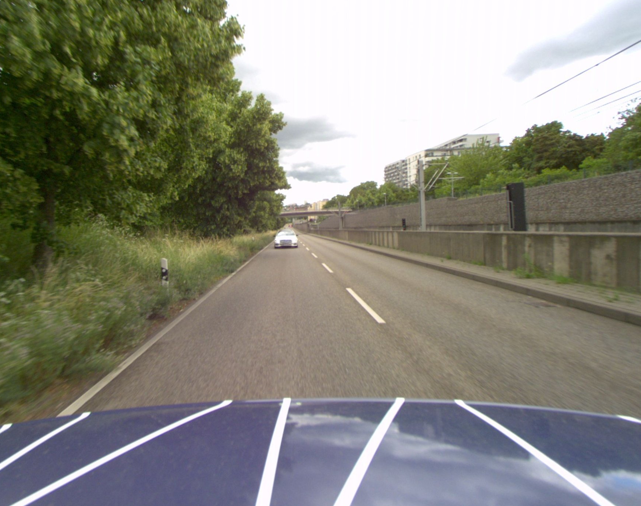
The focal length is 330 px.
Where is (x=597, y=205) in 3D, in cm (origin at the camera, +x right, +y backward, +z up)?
(1350, -1797, 242)

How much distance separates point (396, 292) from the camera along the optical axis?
8.61m

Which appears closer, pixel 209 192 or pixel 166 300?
pixel 166 300

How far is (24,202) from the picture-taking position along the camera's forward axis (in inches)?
166

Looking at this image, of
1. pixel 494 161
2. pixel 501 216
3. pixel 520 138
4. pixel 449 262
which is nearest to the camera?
pixel 449 262

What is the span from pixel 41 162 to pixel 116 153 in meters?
1.65

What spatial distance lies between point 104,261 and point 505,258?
34.8 ft

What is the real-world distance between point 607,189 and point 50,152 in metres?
22.0

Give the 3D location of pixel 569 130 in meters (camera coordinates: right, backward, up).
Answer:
(34.82, -50.41, 17.57)

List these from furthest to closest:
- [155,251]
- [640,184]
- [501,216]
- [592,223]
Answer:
1. [501,216]
2. [592,223]
3. [640,184]
4. [155,251]

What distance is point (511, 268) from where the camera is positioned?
937 centimetres

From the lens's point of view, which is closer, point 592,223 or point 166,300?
point 166,300

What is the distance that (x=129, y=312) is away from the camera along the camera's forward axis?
440 centimetres

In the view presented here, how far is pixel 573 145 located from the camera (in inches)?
1795

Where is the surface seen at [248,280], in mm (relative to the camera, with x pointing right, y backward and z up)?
(-2410, -10765, -891)

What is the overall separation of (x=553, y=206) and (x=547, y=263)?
15.3 metres

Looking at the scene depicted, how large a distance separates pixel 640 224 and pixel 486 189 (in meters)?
34.6

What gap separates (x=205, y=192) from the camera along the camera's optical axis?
57.7 feet

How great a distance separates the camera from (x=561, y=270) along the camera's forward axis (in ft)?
25.5

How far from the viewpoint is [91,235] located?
9461 mm

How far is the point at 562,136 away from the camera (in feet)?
157

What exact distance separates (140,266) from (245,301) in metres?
3.60

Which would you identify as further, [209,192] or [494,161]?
[494,161]
